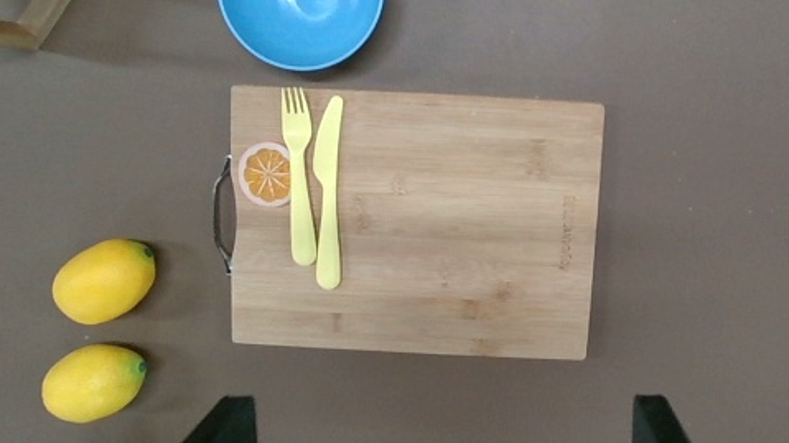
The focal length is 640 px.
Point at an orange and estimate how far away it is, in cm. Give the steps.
Location: (267, 160)
Opposite edges: (264, 142), (264, 205)
Apparent size = 205 - 142 = 63 px
True size ≈ 5.6 cm
Distance = focal length · true size / apparent size = 640 · 5.6 / 63 = 56.9 cm
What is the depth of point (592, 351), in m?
0.605
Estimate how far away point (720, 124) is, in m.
0.579
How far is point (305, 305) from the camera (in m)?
0.583
